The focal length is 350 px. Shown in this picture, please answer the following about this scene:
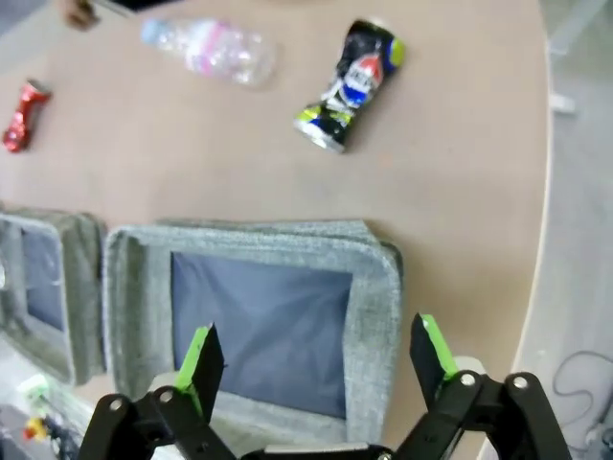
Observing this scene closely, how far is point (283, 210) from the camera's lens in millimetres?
329

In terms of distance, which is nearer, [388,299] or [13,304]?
[388,299]

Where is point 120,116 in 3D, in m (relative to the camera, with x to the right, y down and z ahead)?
(-0.235, -0.158, 0.385)

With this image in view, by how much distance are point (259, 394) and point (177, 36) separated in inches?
15.14

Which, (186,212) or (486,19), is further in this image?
(186,212)

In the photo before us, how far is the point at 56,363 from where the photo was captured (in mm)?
407

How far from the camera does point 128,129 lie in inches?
14.99

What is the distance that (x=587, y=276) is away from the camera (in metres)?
0.902

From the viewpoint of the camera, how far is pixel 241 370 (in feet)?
1.150

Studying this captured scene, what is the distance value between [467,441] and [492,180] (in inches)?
10.04

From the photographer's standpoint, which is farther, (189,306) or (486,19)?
(189,306)

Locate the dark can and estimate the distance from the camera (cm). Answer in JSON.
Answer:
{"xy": [347, 84], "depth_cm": 26.3}

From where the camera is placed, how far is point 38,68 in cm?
44.7

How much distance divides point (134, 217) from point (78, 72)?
0.269m

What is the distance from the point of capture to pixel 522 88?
0.832 ft

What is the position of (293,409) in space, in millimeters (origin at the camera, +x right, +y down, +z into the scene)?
(-12, 176, 338)

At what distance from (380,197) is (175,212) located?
0.714 ft

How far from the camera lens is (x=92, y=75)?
39.9cm
